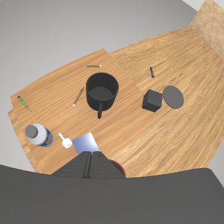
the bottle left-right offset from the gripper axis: 15 centimeters to the left
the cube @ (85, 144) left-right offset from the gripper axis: 5 centimeters to the left
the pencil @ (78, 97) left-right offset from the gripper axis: 9 centimeters to the left
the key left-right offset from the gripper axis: 11 centimeters to the left
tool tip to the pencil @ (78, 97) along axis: 32 centimeters
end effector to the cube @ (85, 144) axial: 19 centimeters
